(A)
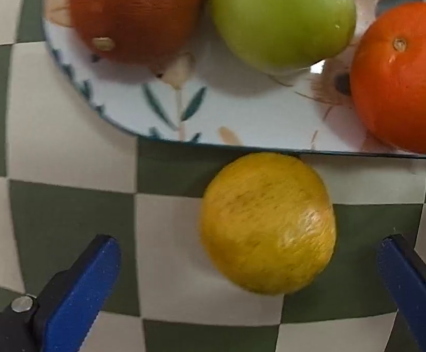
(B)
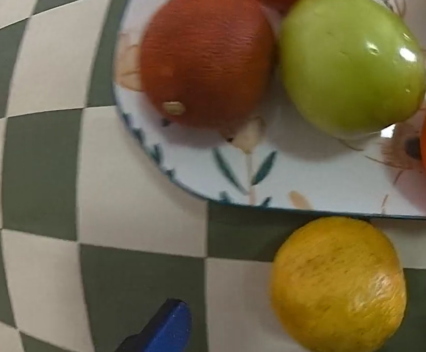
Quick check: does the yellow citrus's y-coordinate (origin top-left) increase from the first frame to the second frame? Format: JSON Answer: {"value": "yes"}
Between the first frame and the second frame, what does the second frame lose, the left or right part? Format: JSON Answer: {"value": "right"}
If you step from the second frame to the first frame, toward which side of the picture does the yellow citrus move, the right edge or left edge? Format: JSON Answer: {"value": "left edge"}
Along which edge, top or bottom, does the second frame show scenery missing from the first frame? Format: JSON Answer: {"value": "top"}
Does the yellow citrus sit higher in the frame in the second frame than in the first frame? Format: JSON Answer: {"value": "no"}
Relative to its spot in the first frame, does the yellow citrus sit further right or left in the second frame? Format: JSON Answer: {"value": "right"}
